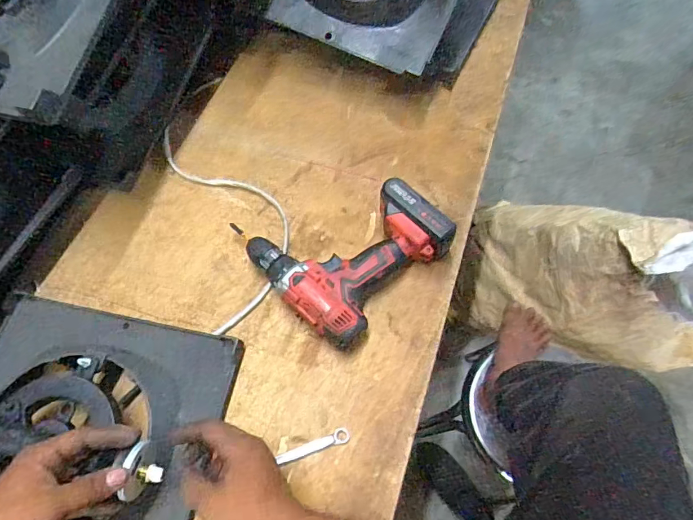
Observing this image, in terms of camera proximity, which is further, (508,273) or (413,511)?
(413,511)

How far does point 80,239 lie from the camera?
0.621 meters

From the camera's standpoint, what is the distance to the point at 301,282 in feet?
1.745

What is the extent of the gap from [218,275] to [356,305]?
0.633 ft

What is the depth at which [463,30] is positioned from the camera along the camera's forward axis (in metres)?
0.715

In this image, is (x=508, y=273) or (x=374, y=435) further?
(x=508, y=273)

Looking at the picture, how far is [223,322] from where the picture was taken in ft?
1.866

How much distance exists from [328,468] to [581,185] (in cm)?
145.6

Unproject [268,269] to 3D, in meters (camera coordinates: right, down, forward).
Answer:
(-0.094, 0.011, 0.544)

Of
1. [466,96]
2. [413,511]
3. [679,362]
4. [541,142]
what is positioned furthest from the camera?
[541,142]

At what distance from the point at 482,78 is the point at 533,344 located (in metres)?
0.498

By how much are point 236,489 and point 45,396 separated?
0.247 metres

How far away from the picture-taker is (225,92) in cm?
70.4

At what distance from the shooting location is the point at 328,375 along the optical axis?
53.5 cm

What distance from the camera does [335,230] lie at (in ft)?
2.017

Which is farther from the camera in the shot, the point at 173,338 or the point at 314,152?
the point at 314,152

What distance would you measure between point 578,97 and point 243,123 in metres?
1.466

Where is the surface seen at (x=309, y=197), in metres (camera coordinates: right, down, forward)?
(-0.053, -0.088, 0.640)

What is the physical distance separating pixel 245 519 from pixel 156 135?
51.4 cm

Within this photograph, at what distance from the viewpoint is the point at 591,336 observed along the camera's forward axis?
0.940m

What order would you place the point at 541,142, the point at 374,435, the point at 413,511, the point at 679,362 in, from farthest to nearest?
the point at 541,142, the point at 413,511, the point at 679,362, the point at 374,435

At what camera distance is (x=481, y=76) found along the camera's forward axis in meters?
0.712

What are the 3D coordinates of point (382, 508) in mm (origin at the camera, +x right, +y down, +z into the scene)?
(38, 264, 480)
